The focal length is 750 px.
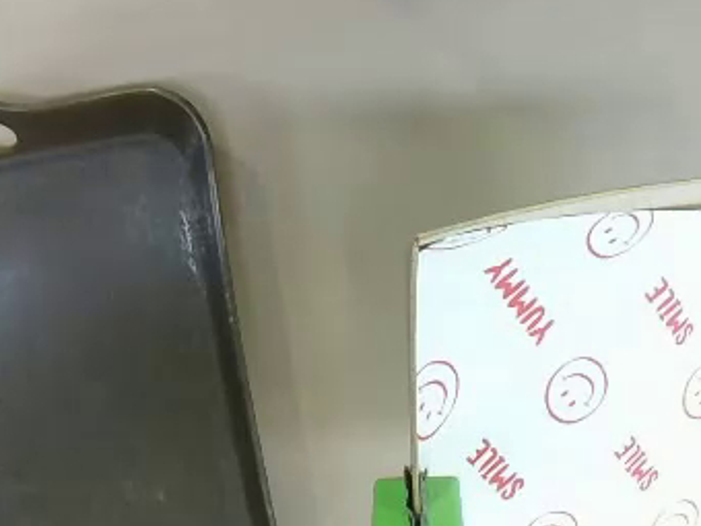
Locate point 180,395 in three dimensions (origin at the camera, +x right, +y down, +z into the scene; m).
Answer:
(-0.086, 0.066, 0.367)

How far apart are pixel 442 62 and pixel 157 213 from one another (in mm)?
152

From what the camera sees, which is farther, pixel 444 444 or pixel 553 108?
pixel 553 108

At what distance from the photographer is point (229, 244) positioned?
357 mm

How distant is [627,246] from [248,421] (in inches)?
9.86

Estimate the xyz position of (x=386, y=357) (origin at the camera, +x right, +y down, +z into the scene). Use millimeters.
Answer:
(17, 46, 364)

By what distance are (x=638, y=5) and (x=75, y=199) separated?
0.950 feet

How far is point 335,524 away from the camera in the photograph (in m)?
0.38

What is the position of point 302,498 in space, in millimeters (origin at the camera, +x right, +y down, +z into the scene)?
(-27, 123, 380)

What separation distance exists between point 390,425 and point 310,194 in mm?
122

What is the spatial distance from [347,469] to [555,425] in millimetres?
229

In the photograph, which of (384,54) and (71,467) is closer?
(384,54)

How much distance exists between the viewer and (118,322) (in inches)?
14.21

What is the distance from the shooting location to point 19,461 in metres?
0.38

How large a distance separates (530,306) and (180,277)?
235 millimetres

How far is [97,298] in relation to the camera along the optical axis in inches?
14.14

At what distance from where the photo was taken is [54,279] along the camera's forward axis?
0.36 metres

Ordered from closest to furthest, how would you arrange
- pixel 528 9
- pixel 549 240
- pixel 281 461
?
pixel 549 240 → pixel 528 9 → pixel 281 461

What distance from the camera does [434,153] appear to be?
34.5 cm

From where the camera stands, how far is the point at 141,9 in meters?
0.34

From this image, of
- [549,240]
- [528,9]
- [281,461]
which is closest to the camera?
[549,240]

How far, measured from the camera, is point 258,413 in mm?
372
